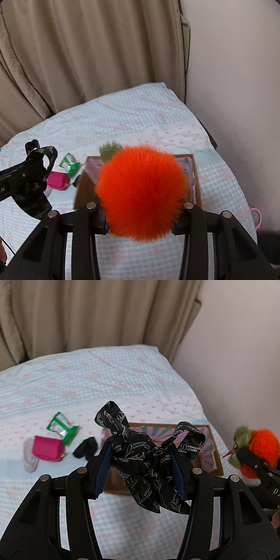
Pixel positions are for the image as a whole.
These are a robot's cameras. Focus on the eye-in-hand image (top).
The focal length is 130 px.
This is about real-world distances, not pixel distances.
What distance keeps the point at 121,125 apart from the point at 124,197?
53.2 centimetres

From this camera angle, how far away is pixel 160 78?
85.3 cm

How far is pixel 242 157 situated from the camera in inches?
17.70

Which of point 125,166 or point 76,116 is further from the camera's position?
point 76,116

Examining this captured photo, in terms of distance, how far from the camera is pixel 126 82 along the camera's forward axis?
0.826 meters

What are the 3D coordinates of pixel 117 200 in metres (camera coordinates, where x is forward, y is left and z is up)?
(0.075, 0.014, -0.037)

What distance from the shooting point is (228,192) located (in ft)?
1.066

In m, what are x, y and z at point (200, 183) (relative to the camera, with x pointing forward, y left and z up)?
(0.365, -0.188, -0.131)

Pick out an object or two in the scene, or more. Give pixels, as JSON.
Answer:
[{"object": "green tuft", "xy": [110, 150]}]

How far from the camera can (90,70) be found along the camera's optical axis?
716mm

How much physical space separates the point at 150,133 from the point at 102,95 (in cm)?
54.6

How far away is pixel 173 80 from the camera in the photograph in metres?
0.855

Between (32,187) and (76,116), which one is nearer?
(32,187)

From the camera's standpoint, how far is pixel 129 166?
0.284 feet

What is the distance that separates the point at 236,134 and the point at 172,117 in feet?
1.002

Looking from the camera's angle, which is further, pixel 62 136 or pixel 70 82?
pixel 70 82

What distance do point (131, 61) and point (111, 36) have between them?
0.704 ft

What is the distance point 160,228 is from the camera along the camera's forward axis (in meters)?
0.067
